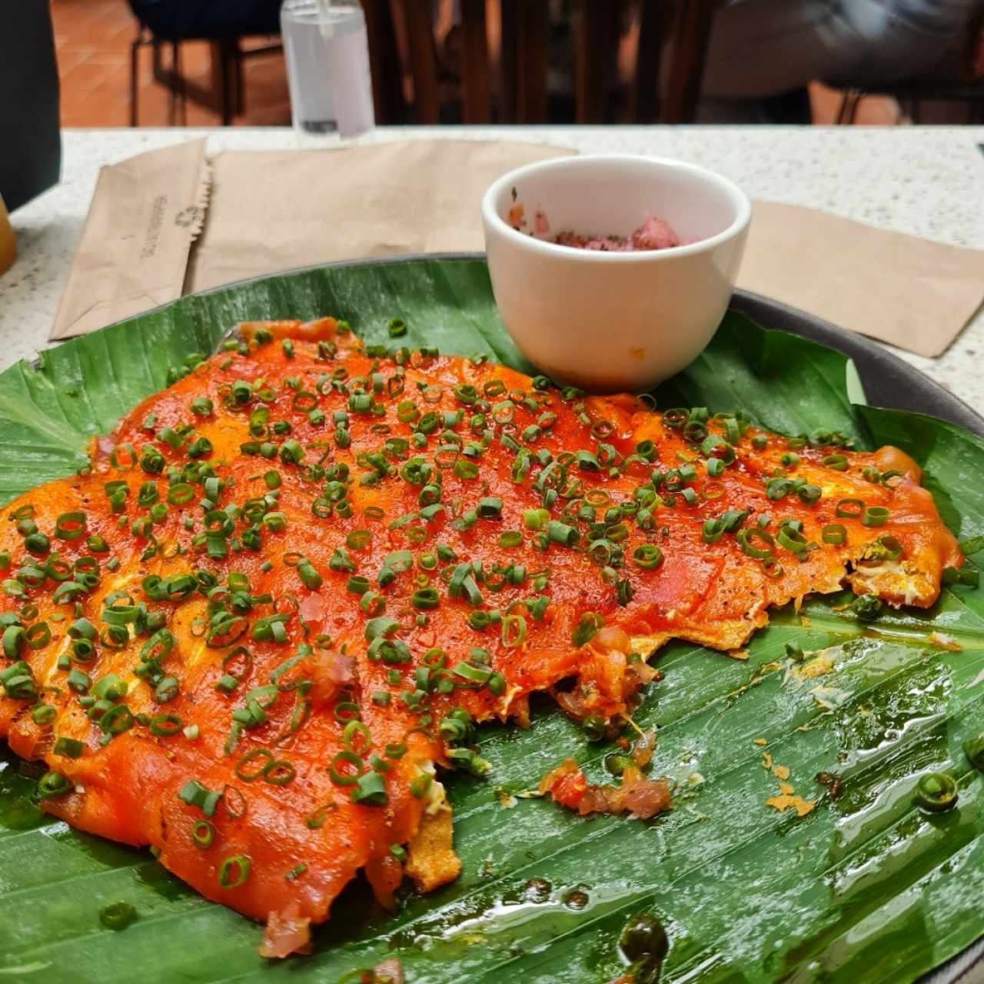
<question>the white ceramic bowl, width
A rough figure will do.</question>
<answer>From the image, the width of the white ceramic bowl is estimated at 0.09 m.</answer>
<question>Camera distance of the white ceramic bowl? A rough figure will do.</question>
<answer>Looking through the camera, the white ceramic bowl is about 0.43 m away.</answer>
